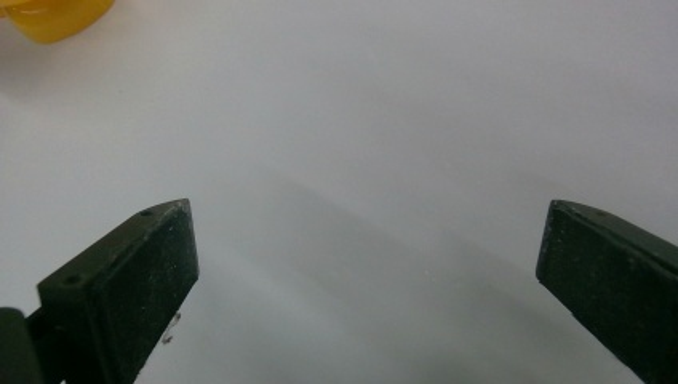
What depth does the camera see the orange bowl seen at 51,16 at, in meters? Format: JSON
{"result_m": 0.166}
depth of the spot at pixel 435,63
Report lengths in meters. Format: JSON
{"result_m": 0.144}
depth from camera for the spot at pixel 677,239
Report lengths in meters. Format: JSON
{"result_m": 0.110}
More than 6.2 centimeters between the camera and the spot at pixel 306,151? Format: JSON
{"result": true}
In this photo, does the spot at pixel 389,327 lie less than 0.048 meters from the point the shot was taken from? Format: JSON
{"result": false}
